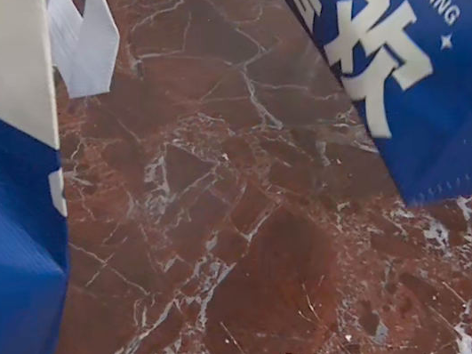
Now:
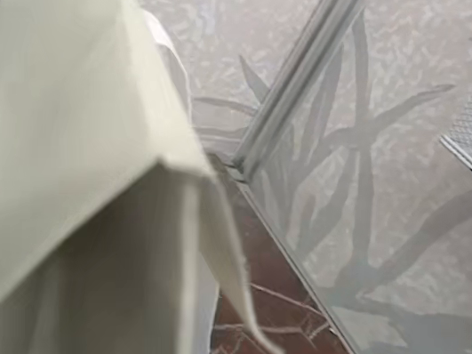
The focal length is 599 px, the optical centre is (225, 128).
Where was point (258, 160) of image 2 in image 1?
out of view
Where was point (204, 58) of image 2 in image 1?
out of view
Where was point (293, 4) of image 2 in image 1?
out of view
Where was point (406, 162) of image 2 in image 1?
out of view
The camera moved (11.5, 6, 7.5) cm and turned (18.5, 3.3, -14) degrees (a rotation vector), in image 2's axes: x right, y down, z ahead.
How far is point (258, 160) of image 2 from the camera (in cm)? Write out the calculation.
Match in image 1: out of view, so can't triangulate
Depth by eye ≈ 81.3 cm
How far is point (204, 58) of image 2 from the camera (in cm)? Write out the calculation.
Match in image 1: out of view, so can't triangulate
Depth by eye ≈ 71.9 cm
